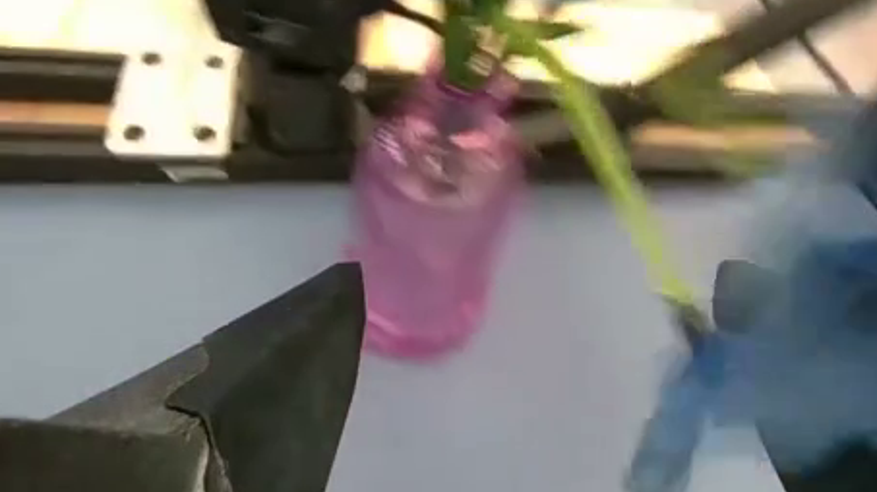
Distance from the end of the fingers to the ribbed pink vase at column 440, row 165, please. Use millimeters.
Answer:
109 mm.
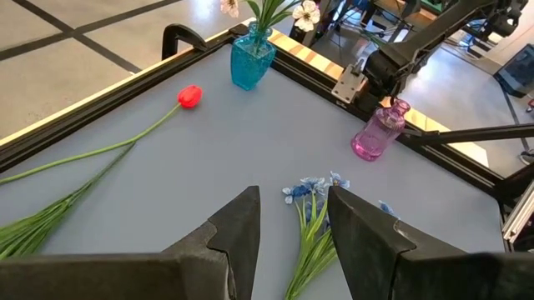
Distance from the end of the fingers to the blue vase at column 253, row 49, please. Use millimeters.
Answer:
450 mm.
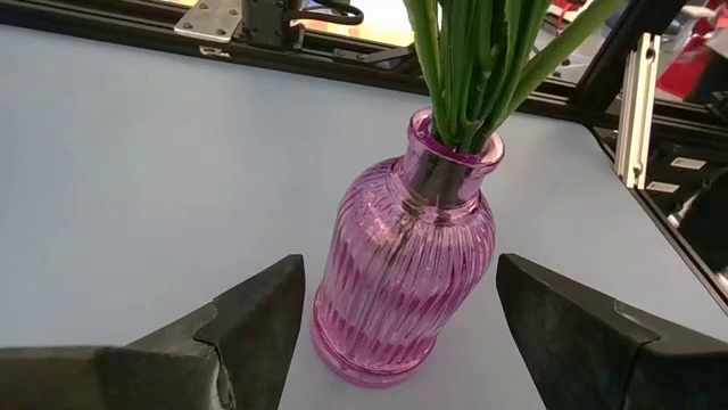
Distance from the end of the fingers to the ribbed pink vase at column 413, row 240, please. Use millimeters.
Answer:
13 mm.
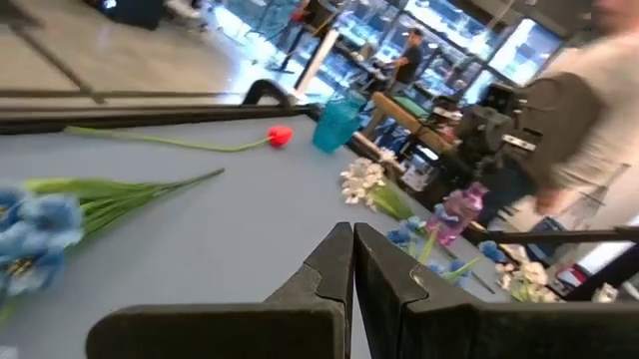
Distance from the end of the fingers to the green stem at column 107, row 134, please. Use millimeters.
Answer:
346 mm.
